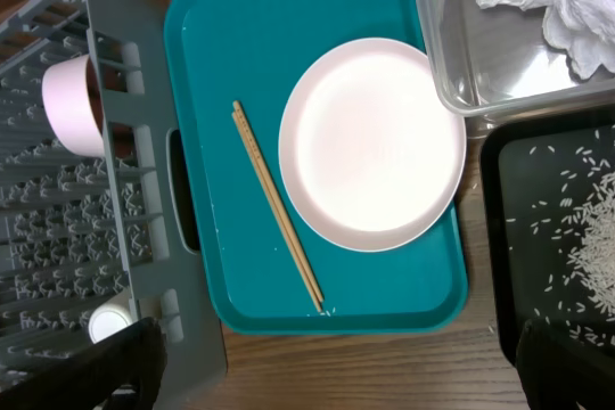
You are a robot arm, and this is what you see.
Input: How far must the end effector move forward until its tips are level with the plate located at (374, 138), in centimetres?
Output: 27.0 centimetres
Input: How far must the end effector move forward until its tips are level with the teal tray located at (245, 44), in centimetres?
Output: 37.3 centimetres
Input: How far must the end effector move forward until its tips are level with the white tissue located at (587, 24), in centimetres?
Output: 18.3 centimetres
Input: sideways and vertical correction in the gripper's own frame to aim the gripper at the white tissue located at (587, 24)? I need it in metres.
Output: Right 0.153 metres, then up 0.078 metres
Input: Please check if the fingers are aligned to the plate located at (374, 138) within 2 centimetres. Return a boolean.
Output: False
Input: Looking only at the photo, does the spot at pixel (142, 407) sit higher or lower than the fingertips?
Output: Lower
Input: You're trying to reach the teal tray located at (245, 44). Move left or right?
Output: Left
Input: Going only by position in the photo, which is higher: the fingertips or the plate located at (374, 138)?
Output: The plate located at (374, 138)
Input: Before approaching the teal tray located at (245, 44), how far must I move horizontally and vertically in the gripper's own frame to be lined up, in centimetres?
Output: Left 10.8 centimetres, then up 6.2 centimetres
